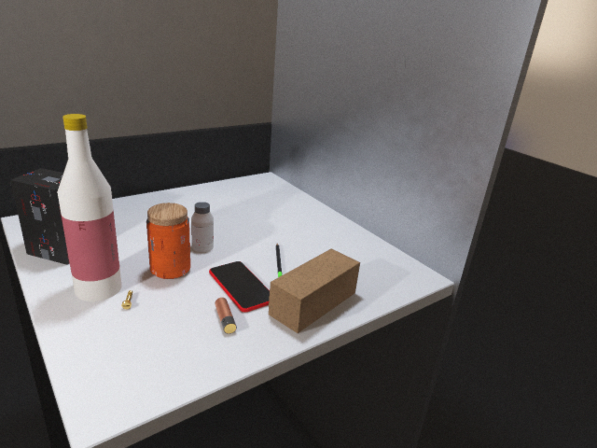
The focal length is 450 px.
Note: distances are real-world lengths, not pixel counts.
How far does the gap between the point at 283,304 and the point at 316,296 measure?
0.056 meters

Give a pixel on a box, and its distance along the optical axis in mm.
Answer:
(312, 289), 724 mm

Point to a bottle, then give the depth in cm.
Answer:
(202, 228), 90.4 cm

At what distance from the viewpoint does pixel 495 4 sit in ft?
2.370

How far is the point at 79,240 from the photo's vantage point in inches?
27.85

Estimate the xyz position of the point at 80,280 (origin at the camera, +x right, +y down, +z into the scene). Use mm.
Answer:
(-356, 92, 743)

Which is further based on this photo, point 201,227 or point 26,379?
point 26,379

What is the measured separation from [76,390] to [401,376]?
0.743 m

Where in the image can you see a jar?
(168, 240)

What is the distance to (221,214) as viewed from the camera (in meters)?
1.091

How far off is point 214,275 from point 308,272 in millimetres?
189

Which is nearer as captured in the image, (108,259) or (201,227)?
(108,259)

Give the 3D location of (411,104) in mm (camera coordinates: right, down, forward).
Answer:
(223, -236, 896)

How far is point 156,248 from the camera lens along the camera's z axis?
2.628 ft

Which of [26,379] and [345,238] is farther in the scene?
[26,379]

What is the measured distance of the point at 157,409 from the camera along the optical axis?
1.900ft

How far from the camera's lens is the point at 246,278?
2.764ft

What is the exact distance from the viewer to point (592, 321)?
2.204 m

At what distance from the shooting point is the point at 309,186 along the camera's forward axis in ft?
4.036

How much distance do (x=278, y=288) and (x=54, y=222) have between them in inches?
16.77
